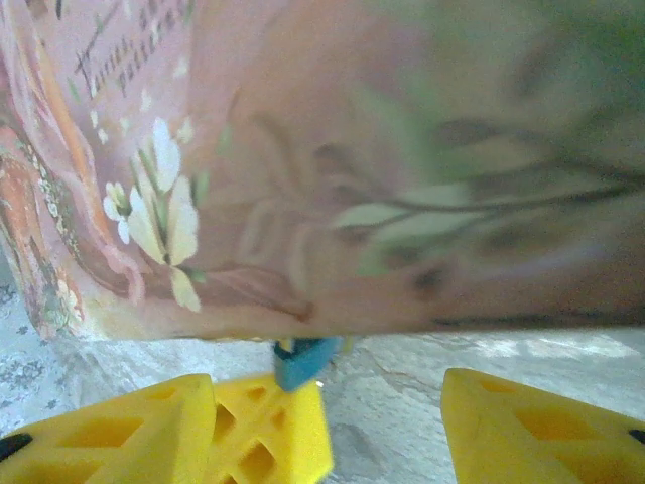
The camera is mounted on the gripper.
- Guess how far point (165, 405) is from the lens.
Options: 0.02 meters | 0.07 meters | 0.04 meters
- 0.07 meters
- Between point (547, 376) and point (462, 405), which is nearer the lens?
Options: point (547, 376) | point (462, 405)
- point (462, 405)
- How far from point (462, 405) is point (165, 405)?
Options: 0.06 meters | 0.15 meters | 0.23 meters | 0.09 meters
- 0.06 meters
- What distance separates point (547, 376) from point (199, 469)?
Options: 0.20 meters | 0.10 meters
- 0.10 meters
